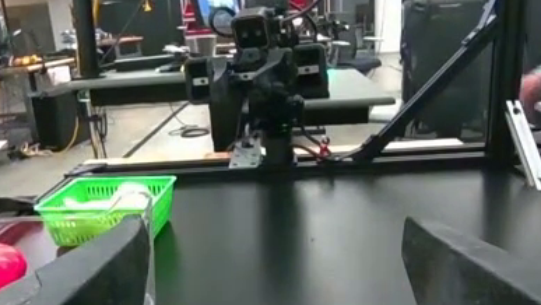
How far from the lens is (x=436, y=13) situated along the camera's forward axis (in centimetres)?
188.1

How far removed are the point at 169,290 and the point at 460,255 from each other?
1.346ft

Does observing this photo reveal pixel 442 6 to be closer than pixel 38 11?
Yes

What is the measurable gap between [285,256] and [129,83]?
0.754 meters

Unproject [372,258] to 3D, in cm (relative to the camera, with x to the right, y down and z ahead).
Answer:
(10.8, 11.3, 49.1)

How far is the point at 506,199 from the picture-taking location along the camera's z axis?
2.031 ft

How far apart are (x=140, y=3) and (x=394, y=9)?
8.495 feet

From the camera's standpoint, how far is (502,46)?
732mm

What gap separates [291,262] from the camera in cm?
49.4

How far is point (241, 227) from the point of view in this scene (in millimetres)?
588

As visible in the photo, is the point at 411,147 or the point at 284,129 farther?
the point at 411,147

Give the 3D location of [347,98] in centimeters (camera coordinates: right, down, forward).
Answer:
(18.5, -13.1, 112.4)

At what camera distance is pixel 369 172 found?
2.513ft

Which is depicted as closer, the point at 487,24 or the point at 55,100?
the point at 487,24

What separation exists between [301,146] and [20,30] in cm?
501.9

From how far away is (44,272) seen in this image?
7.2 centimetres

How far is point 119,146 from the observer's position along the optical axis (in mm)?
3854

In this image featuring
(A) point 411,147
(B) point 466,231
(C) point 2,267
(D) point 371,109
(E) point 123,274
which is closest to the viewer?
(E) point 123,274

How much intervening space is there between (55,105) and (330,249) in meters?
4.696

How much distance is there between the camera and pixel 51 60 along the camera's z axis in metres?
4.781

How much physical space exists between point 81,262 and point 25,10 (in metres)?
5.689

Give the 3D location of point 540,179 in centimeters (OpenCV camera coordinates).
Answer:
(37.7, 3.9, 66.0)

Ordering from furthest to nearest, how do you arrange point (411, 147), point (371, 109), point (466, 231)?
point (371, 109), point (411, 147), point (466, 231)
